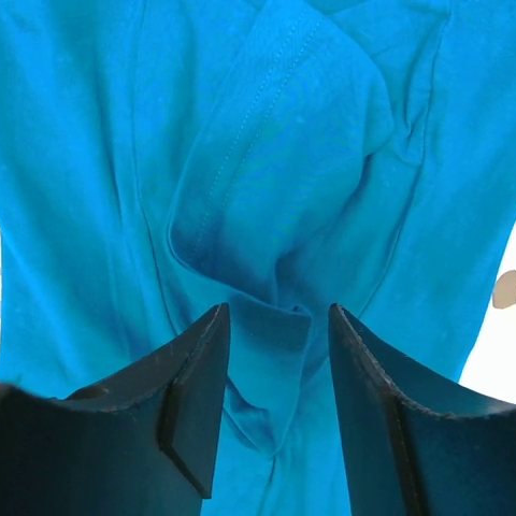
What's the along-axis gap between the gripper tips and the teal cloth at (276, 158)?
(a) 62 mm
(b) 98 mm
(a)
